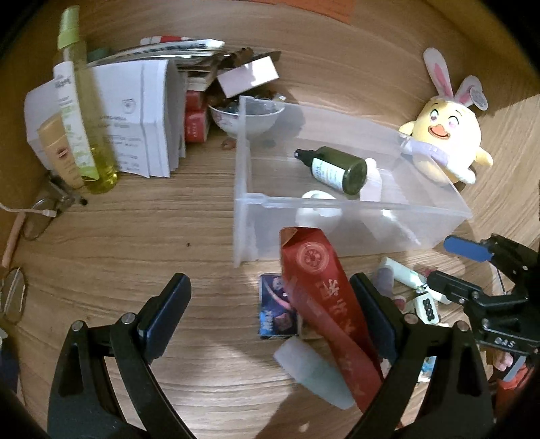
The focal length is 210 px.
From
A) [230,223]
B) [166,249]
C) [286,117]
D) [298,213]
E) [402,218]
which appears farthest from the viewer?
[286,117]

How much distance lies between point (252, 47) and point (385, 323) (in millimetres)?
351

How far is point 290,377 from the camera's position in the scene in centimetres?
11.1

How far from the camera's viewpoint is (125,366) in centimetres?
4.0

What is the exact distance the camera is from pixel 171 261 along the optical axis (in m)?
0.154

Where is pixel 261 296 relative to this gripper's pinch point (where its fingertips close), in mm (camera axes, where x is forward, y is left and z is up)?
(12, 5, -22)

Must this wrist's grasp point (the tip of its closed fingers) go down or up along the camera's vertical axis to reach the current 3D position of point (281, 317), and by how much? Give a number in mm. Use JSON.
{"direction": "down", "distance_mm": 35}

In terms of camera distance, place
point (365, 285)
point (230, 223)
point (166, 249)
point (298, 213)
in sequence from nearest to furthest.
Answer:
1. point (365, 285)
2. point (298, 213)
3. point (166, 249)
4. point (230, 223)

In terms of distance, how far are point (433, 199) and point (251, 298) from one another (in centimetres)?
25.8

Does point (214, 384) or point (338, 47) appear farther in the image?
point (338, 47)

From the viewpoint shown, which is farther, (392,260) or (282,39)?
(282,39)

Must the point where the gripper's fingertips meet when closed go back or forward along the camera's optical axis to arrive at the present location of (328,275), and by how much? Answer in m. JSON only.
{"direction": "back", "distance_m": 0.031}

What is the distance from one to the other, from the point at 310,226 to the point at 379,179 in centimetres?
17.0

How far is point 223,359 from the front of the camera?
11.4 centimetres

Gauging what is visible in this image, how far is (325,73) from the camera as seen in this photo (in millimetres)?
276

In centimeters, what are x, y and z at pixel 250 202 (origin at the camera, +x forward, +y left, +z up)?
(10.3, 0.9, 0.8)

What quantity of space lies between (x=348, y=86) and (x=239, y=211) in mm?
336

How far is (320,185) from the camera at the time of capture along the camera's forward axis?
240 mm

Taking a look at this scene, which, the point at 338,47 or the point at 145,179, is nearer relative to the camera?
the point at 145,179

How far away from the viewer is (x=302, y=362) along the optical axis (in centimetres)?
10.9

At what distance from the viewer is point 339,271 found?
100 mm

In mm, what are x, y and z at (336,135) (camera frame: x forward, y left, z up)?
(248, -89, 108)

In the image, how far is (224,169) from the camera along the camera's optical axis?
0.236 metres

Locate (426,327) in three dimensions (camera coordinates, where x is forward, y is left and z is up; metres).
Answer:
(0.055, -0.062, -0.043)

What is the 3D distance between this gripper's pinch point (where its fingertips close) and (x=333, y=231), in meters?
0.053

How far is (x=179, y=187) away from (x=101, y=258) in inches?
4.43

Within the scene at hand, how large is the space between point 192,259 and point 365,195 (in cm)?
18.3
